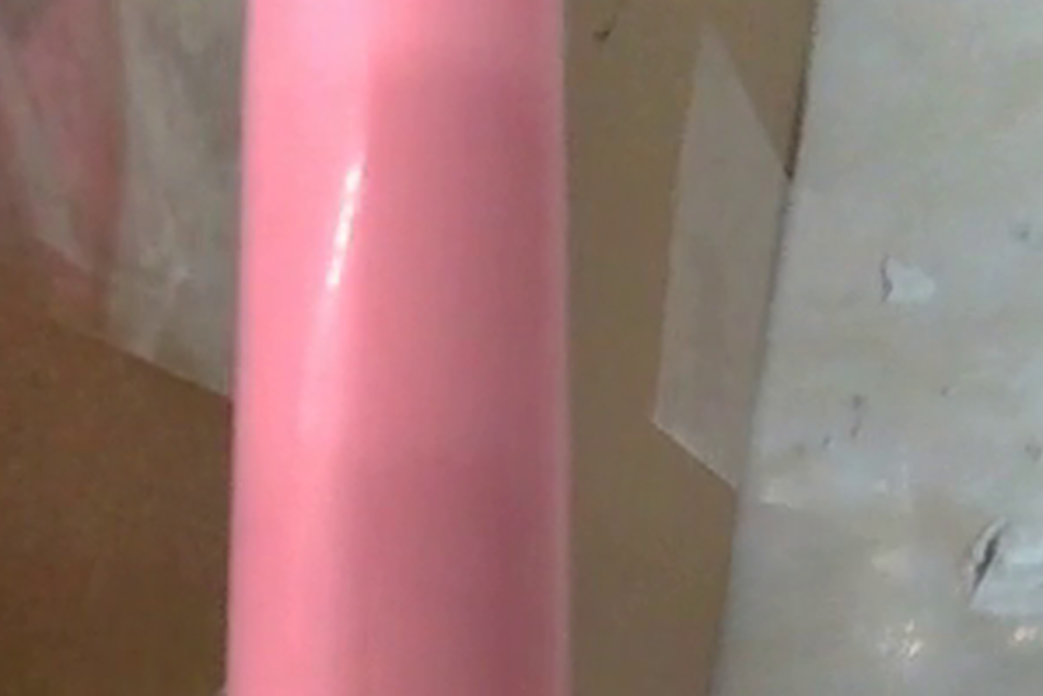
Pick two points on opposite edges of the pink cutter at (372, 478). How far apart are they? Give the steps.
Actual size ≈ 1.4 cm
Opposite edges: (232, 476), (567, 483)
Size in the image = √((567 − 232)² + (483 − 476)²) = 335 px
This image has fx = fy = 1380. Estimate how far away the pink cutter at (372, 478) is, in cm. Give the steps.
Distance from the camera = focal length × actual size / size in the image = 1380 × 1.4 / 335 = 5.8 cm
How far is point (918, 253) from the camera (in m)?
0.187
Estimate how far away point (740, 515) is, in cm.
19.5
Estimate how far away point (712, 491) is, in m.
0.182
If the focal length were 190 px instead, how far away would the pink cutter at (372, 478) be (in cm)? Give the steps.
Distance from the camera = focal length × actual size / size in the image = 190 × 1.4 / 335 = 0.8 cm
